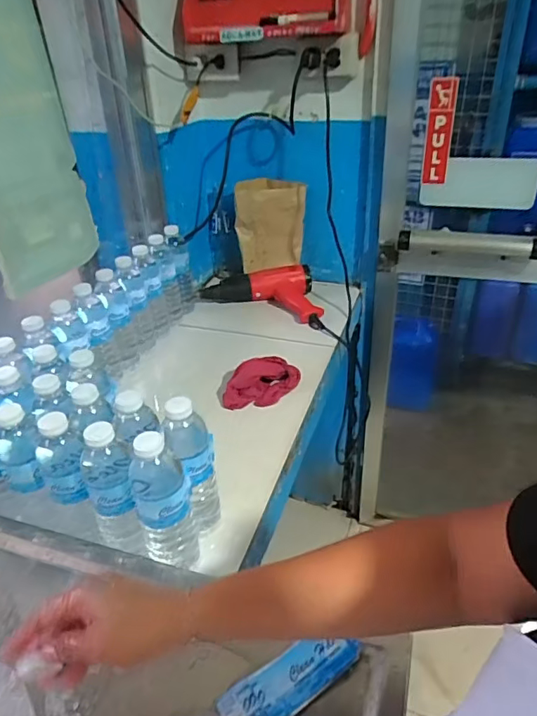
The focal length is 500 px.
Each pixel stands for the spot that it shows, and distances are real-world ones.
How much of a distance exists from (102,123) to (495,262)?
34.94 inches

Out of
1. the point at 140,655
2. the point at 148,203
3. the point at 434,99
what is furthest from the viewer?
the point at 148,203

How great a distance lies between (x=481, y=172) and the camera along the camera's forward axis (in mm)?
1028

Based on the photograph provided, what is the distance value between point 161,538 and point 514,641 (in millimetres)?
398

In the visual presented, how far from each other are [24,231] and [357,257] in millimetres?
751

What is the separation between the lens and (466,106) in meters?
1.679

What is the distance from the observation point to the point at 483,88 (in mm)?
1679

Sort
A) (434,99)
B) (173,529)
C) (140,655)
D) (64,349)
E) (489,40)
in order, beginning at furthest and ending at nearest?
(489,40) → (434,99) → (64,349) → (173,529) → (140,655)

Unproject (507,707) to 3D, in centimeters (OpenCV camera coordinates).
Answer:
(12.1, 17.6, 25.3)

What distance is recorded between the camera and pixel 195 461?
0.601 m

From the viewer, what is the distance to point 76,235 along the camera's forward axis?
875mm

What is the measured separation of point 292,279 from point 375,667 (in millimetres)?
853

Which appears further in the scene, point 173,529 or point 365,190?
point 365,190

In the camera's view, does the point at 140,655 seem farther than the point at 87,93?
No

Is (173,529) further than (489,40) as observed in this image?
No

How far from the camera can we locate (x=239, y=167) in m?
1.194

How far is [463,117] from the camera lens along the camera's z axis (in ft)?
5.545

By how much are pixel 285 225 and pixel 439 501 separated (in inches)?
47.69

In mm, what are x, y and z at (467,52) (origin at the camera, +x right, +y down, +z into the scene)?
(658, -1009, 1656)

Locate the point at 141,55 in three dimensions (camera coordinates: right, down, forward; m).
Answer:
(-0.249, -0.595, 0.986)

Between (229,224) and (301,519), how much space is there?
3.195ft

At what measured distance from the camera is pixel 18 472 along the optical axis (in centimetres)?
60.1

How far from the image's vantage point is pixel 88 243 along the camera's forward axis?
902 mm
